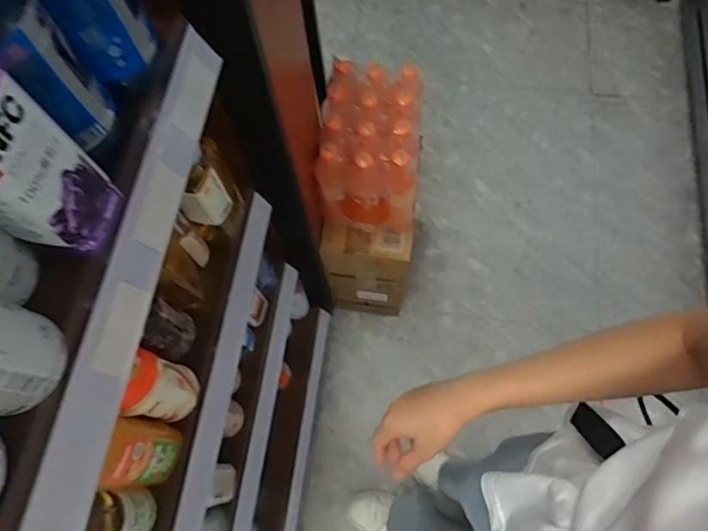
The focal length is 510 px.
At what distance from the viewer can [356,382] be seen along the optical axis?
1427 millimetres

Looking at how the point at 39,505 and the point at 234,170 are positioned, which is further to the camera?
the point at 234,170

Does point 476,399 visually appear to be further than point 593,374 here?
Yes

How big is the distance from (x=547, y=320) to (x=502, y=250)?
0.250 meters

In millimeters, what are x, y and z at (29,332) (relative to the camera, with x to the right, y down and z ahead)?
(-196, 41, 307)

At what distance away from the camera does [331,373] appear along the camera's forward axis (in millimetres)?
1435

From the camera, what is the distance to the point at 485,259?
1.545m

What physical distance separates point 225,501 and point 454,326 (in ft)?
2.712

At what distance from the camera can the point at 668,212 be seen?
1.645m

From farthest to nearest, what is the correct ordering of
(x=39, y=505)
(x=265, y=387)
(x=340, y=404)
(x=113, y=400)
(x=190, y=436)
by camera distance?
(x=340, y=404)
(x=265, y=387)
(x=190, y=436)
(x=113, y=400)
(x=39, y=505)

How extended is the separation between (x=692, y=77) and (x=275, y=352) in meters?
1.560

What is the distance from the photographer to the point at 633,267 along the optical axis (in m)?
1.497

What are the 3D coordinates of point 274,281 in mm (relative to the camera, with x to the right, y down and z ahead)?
(-153, 31, 980)

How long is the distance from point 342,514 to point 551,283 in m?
0.877

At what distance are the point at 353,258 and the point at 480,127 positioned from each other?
3.008ft

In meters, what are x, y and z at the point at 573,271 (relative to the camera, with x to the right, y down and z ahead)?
(0.652, 0.019, 1.511)

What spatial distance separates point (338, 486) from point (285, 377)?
1.177 ft

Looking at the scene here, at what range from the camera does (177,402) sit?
57.5cm

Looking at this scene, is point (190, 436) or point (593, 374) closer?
point (593, 374)

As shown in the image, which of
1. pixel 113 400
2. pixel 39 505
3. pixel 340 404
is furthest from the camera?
pixel 340 404

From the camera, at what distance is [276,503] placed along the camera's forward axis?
1.153m

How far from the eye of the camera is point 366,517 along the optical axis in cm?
124.7

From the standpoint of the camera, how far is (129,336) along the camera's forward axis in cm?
37.2
